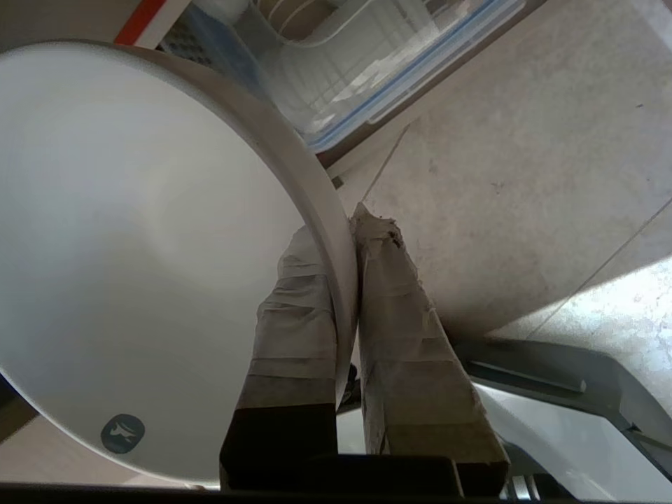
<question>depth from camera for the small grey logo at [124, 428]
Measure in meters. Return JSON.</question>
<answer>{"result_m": 0.128}</answer>
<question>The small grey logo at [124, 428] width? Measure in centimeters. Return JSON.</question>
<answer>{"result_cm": 1.1}</answer>
